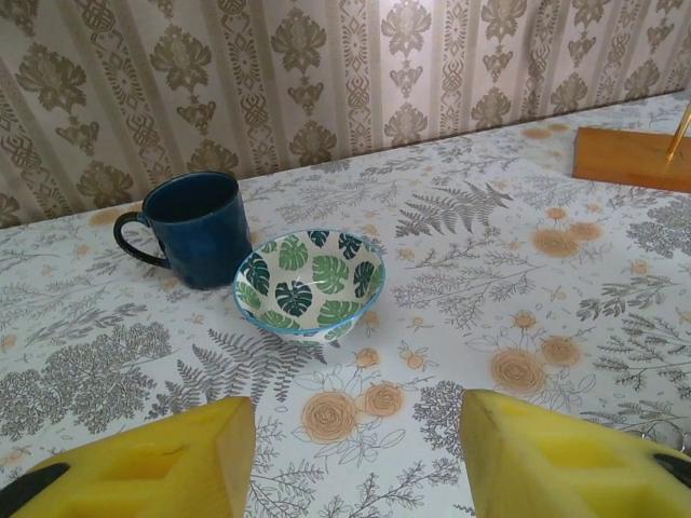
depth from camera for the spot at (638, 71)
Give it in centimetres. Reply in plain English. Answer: The spot at (638, 71) is at a depth of 68.4 centimetres.
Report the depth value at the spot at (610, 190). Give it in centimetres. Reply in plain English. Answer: The estimated depth of the spot at (610, 190) from the camera is 49.9 centimetres.
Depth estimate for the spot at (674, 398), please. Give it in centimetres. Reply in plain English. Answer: The spot at (674, 398) appears at a camera distance of 29.5 centimetres.
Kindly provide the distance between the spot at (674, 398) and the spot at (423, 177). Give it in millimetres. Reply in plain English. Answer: Measured point to point, the spot at (674, 398) and the spot at (423, 177) are 356 millimetres apart.
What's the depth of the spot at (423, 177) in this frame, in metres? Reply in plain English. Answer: From the lens, the spot at (423, 177) is about 0.553 metres away.
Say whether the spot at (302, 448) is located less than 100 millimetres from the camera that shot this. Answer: no
